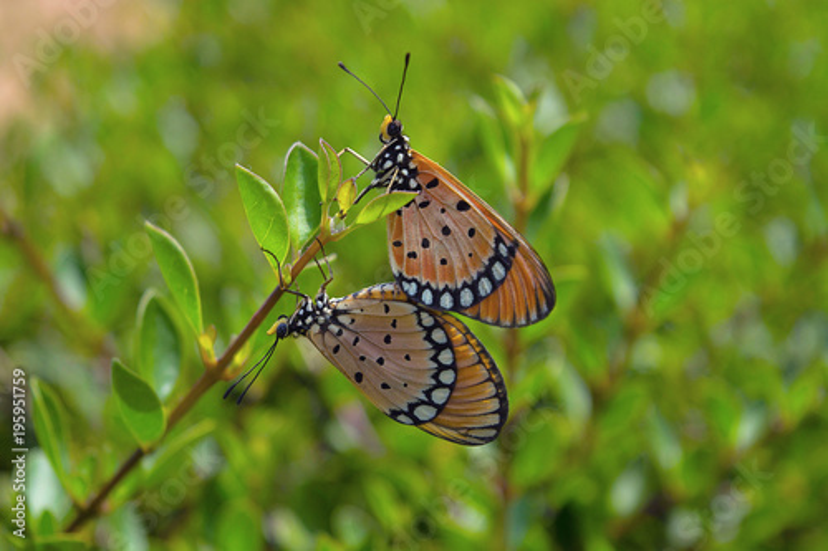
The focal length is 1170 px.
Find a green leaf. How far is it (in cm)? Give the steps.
Location: (52, 431)
Opposite edges: (35, 378), (70, 493)
Size in the image = sqrt((70 - 35)**2 + (493 - 378)**2) = 120 px
Real size ~ 1.9 cm
Depth = focal length * real size / size in the image = 1170 * 1.9 / 120 = 18.5 cm
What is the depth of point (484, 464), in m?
0.231
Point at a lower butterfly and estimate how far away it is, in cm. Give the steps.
Location: (404, 359)
Opposite edges: (298, 303), (507, 412)
Size in the image = sqrt((507 - 298)**2 + (412 - 303)**2) = 236 px
Real size ~ 3.5 cm
Depth = focal length * real size / size in the image = 1170 * 3.5 / 236 = 17.4 cm
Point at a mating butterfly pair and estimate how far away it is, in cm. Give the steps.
Location: (421, 300)
Opposite edges: (408, 58), (428, 429)
Size in the image = sqrt((428 - 408)**2 + (429 - 58)**2) = 372 px
Real size ~ 5.5 cm
Depth = focal length * real size / size in the image = 1170 * 5.5 / 372 = 17.3 cm
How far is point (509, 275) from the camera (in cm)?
17.5
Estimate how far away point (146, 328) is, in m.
0.185
